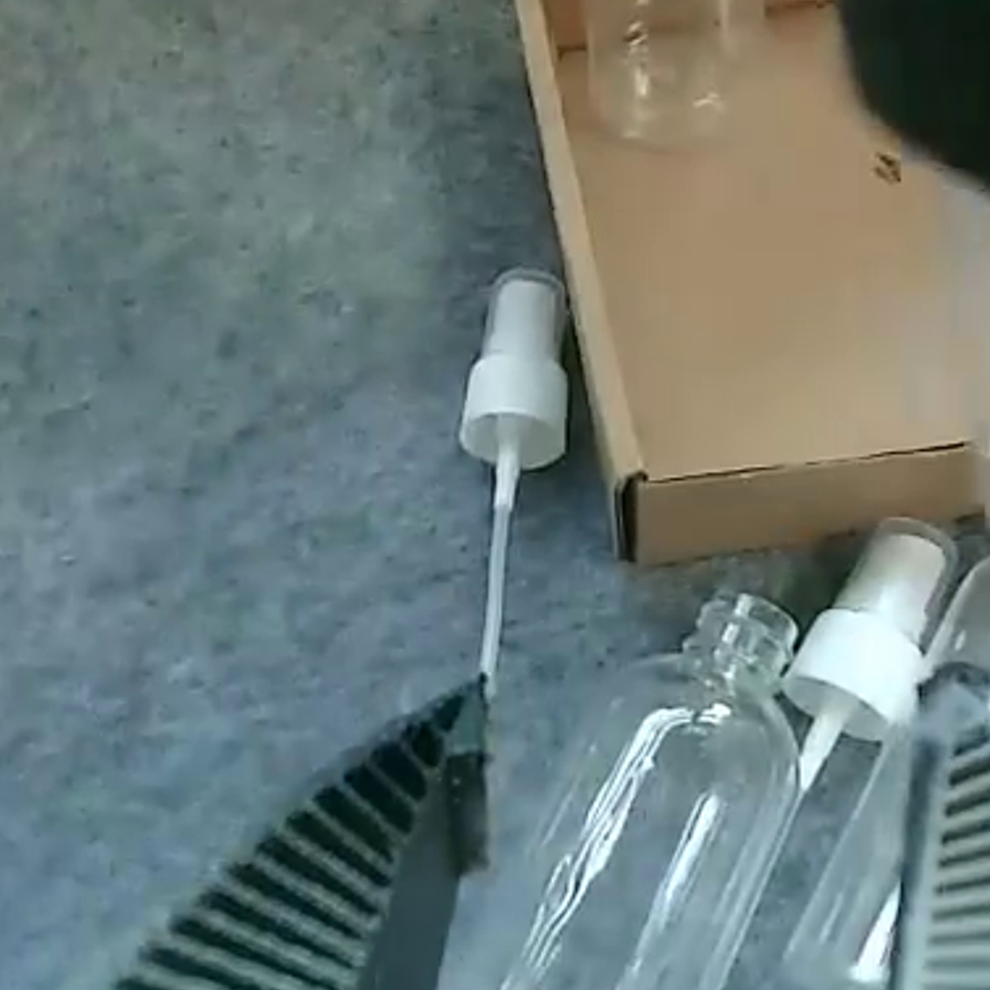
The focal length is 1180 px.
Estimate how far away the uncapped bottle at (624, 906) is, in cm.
21.9
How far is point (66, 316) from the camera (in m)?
0.291
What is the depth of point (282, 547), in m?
0.261
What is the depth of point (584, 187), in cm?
29.0
